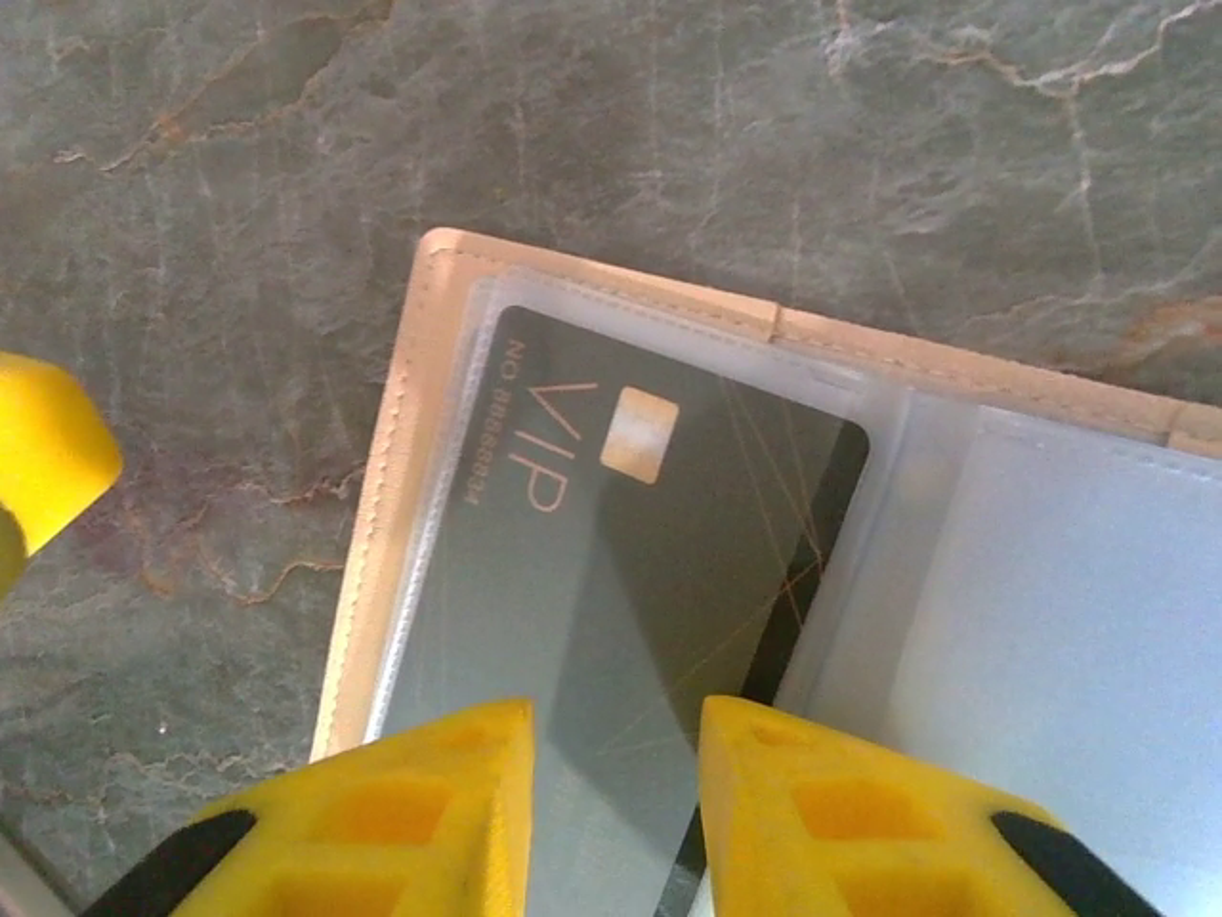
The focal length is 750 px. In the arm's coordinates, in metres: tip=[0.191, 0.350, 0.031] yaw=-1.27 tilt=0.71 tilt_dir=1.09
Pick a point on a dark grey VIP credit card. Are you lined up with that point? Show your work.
Dark grey VIP credit card: at (631, 516)
Spot straight below the gripper: (649, 716)
Gap right in the image: about -0.002 m
Gap up in the image: about 0.027 m
Image right, in the arm's axes = (cos(yaw), sin(yaw)) = (cos(-1.27), sin(-1.27)) = (0.296, -0.955)
Image up, in the arm's axes = (-sin(yaw), cos(yaw)) = (0.955, 0.296)
Move = gap right * image right + gap up * image up = -0.002 * (0.296, -0.955) + 0.027 * (0.955, 0.296) = (0.025, 0.010) m
Target = tip + move = (0.191, 0.350) + (0.025, 0.010) = (0.216, 0.360) m
Length of the move = sqrt(0.025^2 + 0.010^2) = 0.027 m
Lined up (within 0.02 m)? 0.027 >= 0.02, so no
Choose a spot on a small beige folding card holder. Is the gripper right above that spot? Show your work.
Small beige folding card holder: at (379, 554)
Spot straight below the gripper: (649, 716)
Gap right in the image: about -0.055 m
Gap up in the image: about 0.018 m
Image right, in the arm's axes = (cos(yaw), sin(yaw)) = (cos(-1.27), sin(-1.27)) = (0.296, -0.955)
Image up, in the arm's axes = (-sin(yaw), cos(yaw)) = (0.955, 0.296)
Move = gap right * image right + gap up * image up = -0.055 * (0.296, -0.955) + 0.018 * (0.955, 0.296) = (0.001, 0.058) m
Target = tip + move = (0.191, 0.350) + (0.001, 0.058) = (0.192, 0.408) m
Length of the move = sqrt(0.001^2 + 0.058^2) = 0.058 m
Lined up (within 0.02 m)? 0.058 >= 0.02, so no
